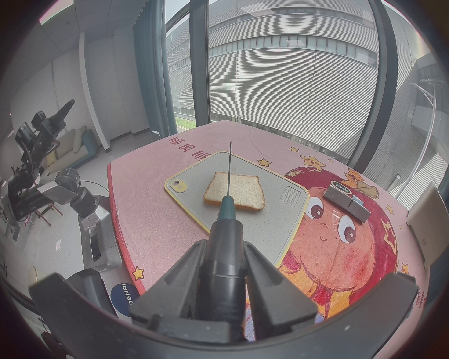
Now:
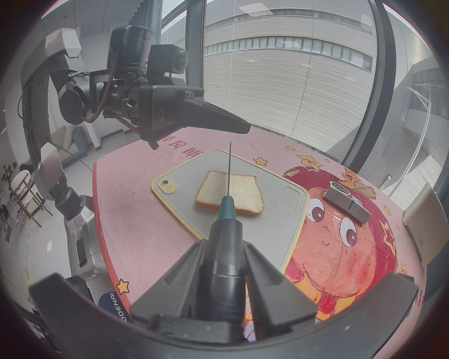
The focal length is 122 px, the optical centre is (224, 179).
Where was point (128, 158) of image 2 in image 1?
[141, 160]
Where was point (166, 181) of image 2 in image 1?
[177, 182]
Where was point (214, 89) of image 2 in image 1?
[220, 91]
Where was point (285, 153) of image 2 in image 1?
[289, 154]
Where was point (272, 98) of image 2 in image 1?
[277, 99]
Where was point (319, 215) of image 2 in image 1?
[318, 213]
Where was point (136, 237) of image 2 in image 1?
[152, 230]
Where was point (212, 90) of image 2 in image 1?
[218, 92]
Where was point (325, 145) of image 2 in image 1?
[333, 144]
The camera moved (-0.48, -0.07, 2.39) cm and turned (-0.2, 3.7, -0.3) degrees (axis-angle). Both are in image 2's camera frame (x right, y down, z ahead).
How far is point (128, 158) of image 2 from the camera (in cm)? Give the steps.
In image 1: (141, 160)
Lens distortion: too large to triangulate
Depth ≈ 28.0 cm
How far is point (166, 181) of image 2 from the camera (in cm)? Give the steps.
In image 1: (177, 182)
Lens distortion: small
With the camera's turn undone = (177, 182) rotated by (0.2, -3.7, 0.3) degrees = (168, 181)
Parallax in x = 168 - 166 = 2 px, too small to triangulate
Depth ≈ 21.8 cm
